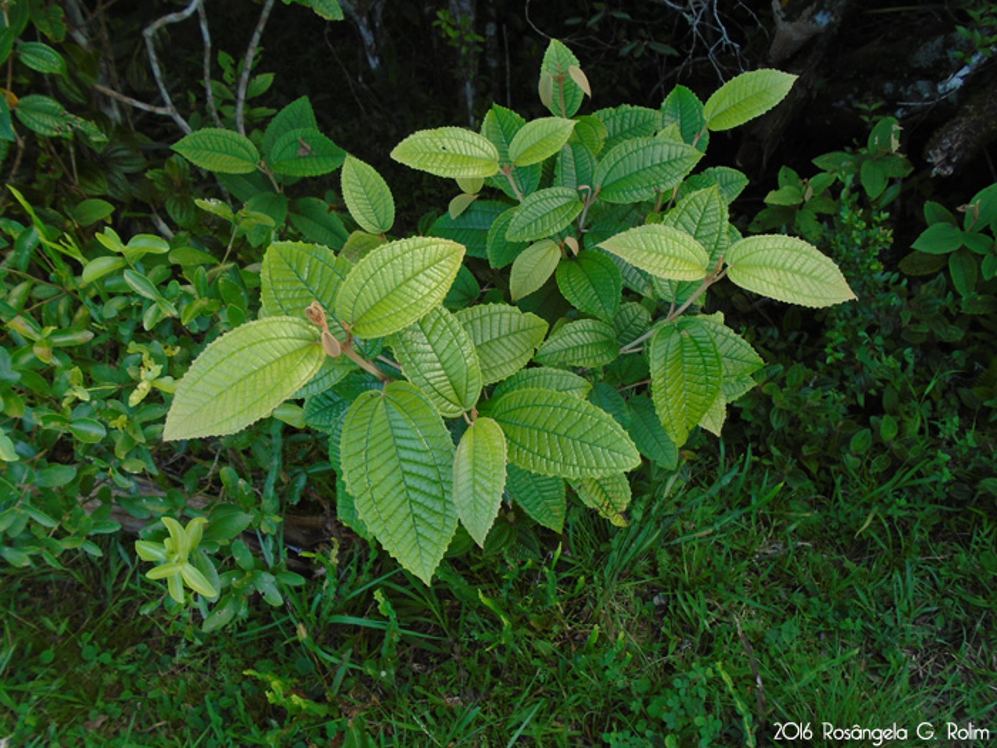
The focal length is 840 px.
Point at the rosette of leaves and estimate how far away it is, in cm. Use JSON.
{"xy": [534, 332], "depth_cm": 65.3}
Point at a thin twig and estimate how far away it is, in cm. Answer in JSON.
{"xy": [131, 100], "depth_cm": 92.0}
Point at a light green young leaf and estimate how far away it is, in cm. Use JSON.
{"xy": [402, 475], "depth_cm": 54.1}
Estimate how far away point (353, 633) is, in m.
0.933
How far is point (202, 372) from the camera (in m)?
0.475
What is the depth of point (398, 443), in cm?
54.5
